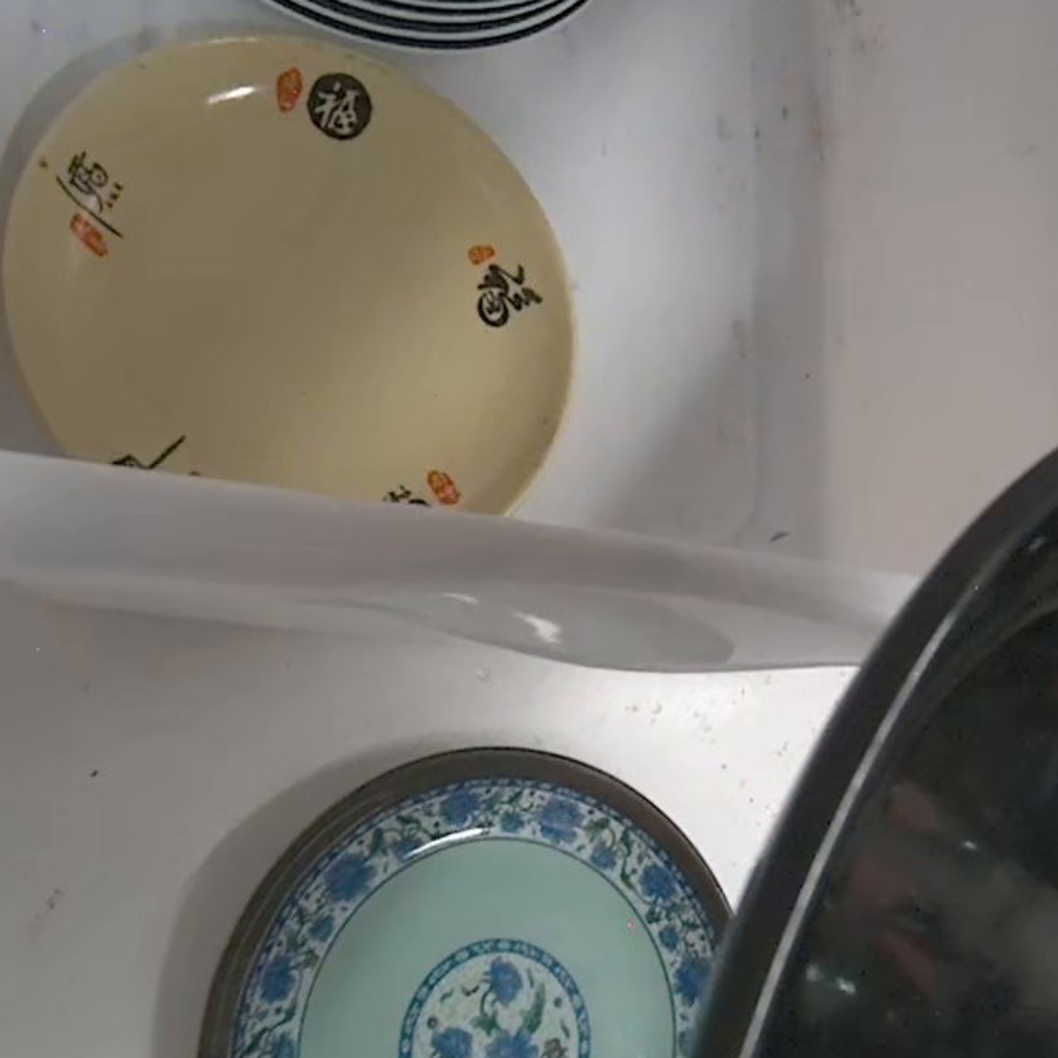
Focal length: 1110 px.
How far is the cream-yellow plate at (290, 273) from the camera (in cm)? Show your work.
True size ≈ 15.1 cm
Opposite edges: (7, 219), (572, 308)
Apparent size = √((572 − 7)² + (308 − 219)²) = 572 px
Depth = focal length × true size ÷ apparent size = 1110 × 15.1 ÷ 572 = 29.3 cm
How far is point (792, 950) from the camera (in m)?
0.084
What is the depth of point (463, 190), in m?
0.337
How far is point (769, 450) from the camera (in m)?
0.375
